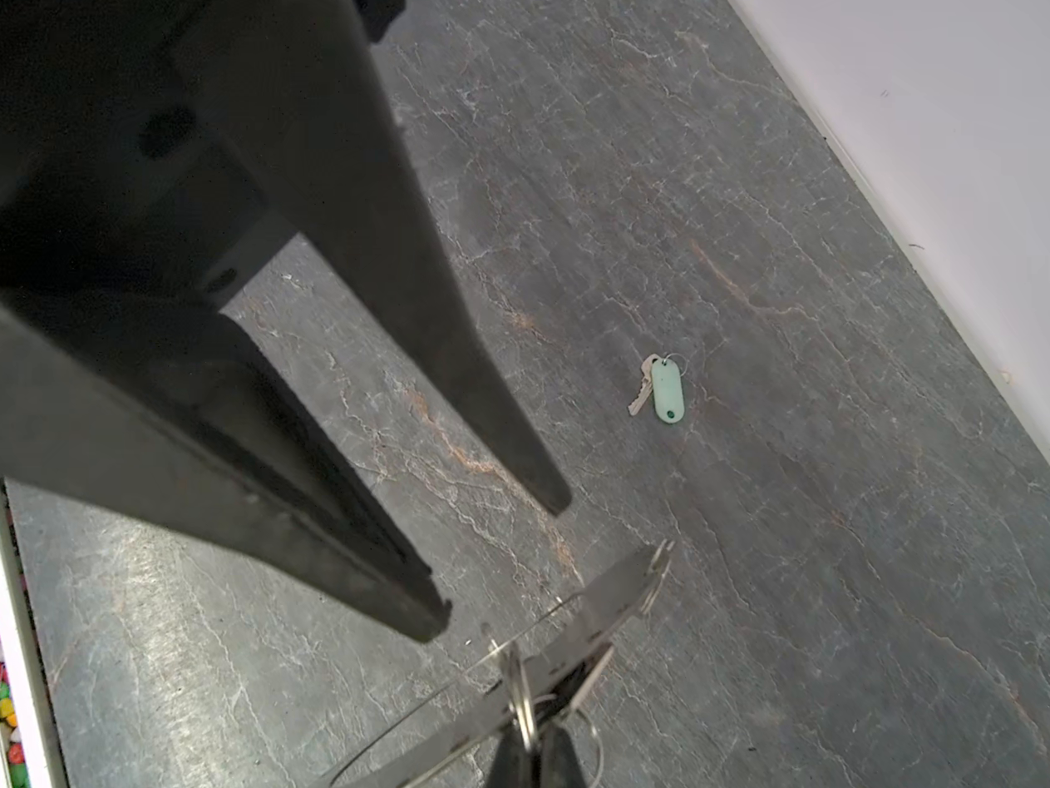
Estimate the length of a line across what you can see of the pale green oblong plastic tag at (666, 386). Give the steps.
True size ≈ 4.8 cm
Edges: (663, 358), (671, 423)
Size in pixels = sqrt((671 - 663)^2 + (423 - 358)^2) = 65 px
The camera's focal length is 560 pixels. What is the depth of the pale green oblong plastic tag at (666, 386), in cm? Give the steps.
Depth = focal length * true size / size in pixels = 560 * 4.8 / 65 = 41.4 cm
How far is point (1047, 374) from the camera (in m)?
0.462
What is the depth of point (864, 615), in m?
0.395
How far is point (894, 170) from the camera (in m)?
0.519
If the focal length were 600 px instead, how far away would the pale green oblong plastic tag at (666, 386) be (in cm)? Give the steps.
Depth = focal length * true size / size in pixels = 600 * 4.8 / 65 = 44.3 cm
